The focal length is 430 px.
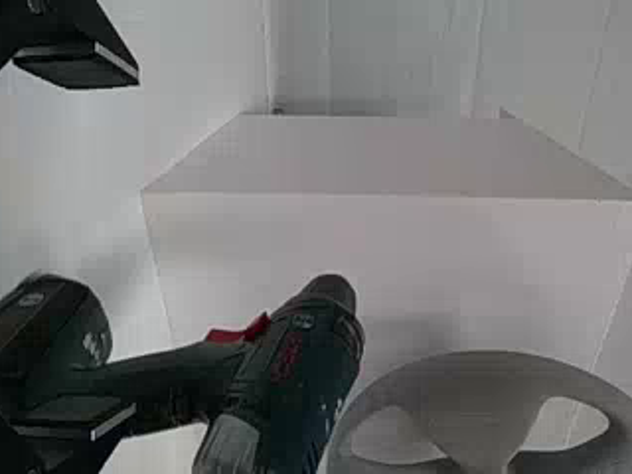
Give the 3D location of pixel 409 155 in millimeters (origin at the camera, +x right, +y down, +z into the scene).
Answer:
(96, -83, 431)

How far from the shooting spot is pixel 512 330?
1.226ft

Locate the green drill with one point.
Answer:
[299, 394]

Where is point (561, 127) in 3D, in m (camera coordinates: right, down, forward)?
(0.501, -0.223, 0.835)

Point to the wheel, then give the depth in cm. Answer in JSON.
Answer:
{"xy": [486, 394], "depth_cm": 29.5}

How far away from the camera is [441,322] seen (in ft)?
1.24

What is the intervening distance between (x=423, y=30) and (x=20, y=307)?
788 millimetres

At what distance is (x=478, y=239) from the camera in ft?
1.11

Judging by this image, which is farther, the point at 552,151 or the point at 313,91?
the point at 313,91

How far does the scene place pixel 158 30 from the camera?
0.38 metres

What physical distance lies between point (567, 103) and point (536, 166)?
555mm

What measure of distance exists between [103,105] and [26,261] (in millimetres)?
125

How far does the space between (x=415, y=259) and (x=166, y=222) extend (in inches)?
8.22

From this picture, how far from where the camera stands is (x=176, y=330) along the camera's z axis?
41.3cm

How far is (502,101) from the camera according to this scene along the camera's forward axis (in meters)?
0.82

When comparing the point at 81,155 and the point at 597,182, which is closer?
the point at 81,155

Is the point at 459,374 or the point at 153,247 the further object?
the point at 153,247

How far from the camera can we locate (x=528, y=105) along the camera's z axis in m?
0.82

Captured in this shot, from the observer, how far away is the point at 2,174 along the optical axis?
21.9cm
